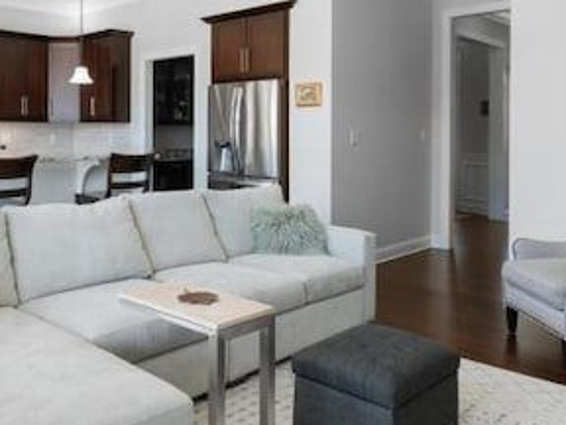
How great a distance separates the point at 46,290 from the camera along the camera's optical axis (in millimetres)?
2787

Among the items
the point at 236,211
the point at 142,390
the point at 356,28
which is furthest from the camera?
the point at 356,28

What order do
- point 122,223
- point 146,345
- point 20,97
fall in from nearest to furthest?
point 146,345 < point 122,223 < point 20,97

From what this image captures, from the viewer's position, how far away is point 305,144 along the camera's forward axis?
5.49 metres

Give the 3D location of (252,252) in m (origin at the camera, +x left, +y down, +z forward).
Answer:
(0.22, 0.25, 3.99)

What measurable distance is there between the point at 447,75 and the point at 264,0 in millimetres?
2110

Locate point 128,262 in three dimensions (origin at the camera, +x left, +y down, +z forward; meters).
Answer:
(0.84, 0.27, 3.17)

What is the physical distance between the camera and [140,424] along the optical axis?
5.81 feet

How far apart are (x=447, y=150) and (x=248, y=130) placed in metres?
2.18

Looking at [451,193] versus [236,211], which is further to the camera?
[451,193]

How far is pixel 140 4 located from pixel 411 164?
349 centimetres

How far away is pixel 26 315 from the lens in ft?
8.21

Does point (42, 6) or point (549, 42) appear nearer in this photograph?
point (549, 42)

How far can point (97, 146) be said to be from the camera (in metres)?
7.35

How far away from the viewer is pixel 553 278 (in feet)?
12.2

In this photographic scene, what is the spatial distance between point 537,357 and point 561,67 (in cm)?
195

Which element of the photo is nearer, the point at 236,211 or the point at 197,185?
the point at 236,211

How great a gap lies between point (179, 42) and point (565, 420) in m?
4.84

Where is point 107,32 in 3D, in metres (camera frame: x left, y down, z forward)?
(2.05, -2.12, 6.60)

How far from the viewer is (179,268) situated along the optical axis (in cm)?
346

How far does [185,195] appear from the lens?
3799 millimetres

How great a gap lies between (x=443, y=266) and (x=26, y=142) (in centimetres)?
489

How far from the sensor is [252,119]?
5.68 metres
